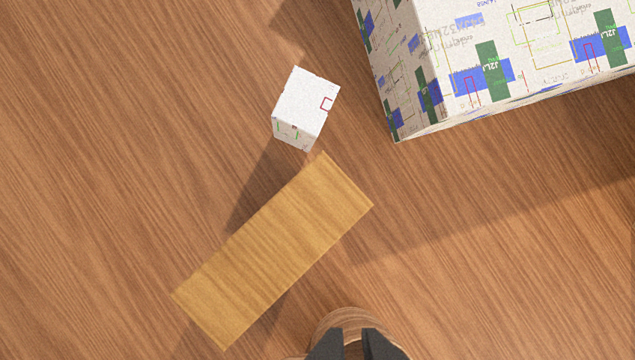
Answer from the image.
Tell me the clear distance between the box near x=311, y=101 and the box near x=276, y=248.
20 millimetres
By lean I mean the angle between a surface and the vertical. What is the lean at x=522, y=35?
90°
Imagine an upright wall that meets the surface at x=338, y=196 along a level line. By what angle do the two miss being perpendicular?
0°
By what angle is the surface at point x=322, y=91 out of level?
0°
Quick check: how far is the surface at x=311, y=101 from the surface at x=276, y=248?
123 millimetres
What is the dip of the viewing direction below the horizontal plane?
84°
